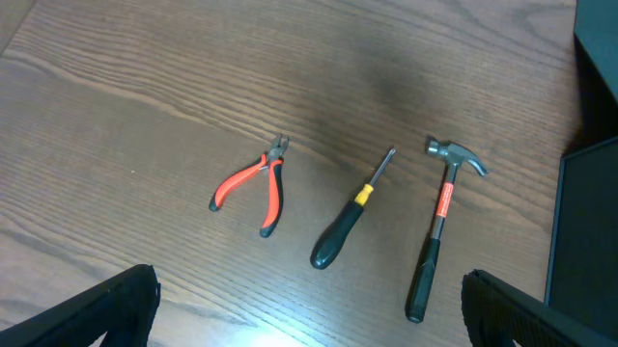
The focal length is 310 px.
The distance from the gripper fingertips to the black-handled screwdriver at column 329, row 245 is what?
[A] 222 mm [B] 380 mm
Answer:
[A]
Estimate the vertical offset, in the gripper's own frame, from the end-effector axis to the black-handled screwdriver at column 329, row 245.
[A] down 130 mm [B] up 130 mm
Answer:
[A]
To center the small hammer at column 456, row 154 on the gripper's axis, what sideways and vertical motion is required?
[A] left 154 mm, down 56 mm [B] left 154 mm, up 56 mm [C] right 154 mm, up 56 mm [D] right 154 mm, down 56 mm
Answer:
[D]
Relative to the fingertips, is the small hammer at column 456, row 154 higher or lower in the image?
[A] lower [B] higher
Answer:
[B]
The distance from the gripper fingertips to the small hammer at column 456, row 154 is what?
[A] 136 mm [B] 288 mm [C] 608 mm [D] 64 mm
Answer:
[B]
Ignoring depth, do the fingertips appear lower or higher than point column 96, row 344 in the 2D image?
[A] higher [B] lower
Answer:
[A]
